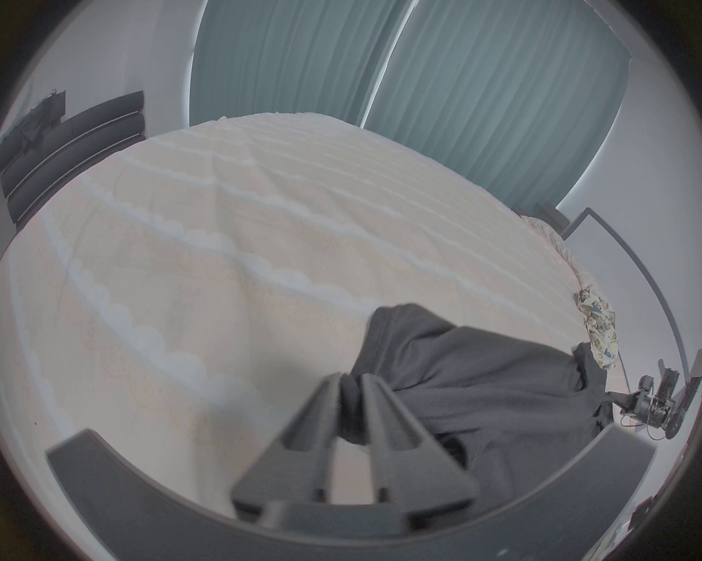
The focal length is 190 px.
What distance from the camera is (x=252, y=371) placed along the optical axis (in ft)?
0.26

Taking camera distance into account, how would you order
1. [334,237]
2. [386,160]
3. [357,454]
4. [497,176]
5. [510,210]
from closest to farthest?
[357,454]
[334,237]
[386,160]
[510,210]
[497,176]

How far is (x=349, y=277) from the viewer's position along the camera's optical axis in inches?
5.48

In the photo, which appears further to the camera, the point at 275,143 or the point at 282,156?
the point at 275,143

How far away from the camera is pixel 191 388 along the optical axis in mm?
64

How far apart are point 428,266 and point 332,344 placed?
0.425 ft

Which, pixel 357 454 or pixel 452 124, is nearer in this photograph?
pixel 357 454

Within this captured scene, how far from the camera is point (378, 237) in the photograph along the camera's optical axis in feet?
0.61

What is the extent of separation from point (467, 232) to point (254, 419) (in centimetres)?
36.8

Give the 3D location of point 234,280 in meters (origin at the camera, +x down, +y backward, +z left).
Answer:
(0.000, -0.106, 0.071)

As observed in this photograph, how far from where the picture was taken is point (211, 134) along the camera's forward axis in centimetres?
26.1

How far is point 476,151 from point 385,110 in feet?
2.30

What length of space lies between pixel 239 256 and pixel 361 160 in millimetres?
358

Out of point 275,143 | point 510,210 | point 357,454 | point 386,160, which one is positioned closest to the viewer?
point 357,454

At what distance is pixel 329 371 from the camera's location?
93mm

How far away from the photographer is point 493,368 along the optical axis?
0.370 ft

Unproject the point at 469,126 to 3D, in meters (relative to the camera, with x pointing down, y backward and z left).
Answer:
(-1.042, -0.929, -0.808)

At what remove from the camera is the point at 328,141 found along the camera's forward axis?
409 mm

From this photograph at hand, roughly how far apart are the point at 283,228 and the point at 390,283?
0.10 meters

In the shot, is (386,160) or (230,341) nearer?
(230,341)

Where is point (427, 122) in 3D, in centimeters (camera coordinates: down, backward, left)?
(-105.7, -98.2, -51.7)

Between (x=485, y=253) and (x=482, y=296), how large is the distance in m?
0.12

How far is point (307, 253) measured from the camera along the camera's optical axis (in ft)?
0.46
